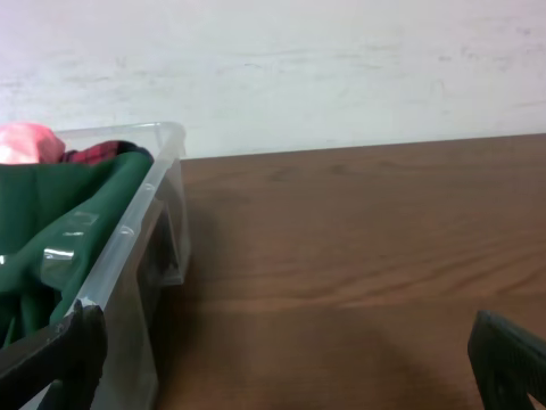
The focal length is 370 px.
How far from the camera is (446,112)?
594 mm

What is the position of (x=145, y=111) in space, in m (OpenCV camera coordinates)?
(-0.203, -0.149, 0.592)

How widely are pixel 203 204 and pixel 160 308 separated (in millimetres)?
184

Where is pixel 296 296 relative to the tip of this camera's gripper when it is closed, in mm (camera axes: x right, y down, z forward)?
(18, 49, 244)

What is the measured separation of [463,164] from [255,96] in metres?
0.332

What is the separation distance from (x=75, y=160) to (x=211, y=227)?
0.167 metres

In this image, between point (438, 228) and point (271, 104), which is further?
point (271, 104)

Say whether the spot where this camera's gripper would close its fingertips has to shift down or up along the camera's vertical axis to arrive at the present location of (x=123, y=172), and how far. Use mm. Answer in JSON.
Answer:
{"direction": "up", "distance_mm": 58}

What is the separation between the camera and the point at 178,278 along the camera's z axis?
0.363m

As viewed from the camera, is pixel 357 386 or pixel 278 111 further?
pixel 278 111

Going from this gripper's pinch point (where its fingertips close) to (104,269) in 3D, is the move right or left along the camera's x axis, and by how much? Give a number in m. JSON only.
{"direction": "left", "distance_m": 0.087}

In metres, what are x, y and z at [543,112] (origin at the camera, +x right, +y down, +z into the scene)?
(0.453, -0.155, 0.595)

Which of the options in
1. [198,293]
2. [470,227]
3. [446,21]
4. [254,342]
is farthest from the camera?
[446,21]

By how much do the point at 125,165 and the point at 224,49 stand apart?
333mm

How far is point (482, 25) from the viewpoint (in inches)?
20.81

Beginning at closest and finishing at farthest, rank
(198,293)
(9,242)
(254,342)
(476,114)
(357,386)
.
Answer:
(9,242), (357,386), (254,342), (198,293), (476,114)

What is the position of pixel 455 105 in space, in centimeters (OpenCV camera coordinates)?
(29.9, -16.3, 58.9)

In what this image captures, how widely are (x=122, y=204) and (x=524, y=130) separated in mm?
659

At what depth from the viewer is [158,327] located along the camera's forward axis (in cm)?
32.2

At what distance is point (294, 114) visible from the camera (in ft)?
1.952

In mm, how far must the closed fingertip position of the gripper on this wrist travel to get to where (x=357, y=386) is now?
197

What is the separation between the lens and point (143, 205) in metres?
0.238

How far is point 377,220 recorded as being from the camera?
1.419 ft

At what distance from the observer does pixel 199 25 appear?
1.732ft

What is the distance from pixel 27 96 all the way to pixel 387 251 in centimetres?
58.0

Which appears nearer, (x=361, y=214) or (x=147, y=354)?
(x=147, y=354)

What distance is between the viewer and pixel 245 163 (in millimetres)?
601
